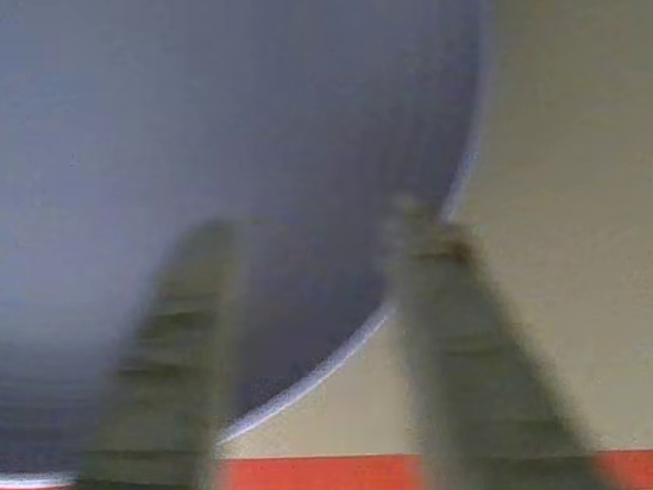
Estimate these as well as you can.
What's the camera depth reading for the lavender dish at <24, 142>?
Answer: 0.192 metres
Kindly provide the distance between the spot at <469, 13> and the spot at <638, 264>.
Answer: 0.075 metres
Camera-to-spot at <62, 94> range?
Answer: 0.195 metres
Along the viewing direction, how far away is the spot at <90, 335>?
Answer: 0.181 metres
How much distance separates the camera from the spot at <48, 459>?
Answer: 0.155 metres
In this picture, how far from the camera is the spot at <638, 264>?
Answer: 0.199 metres
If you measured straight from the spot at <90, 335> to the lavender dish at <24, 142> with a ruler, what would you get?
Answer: 0.054 metres
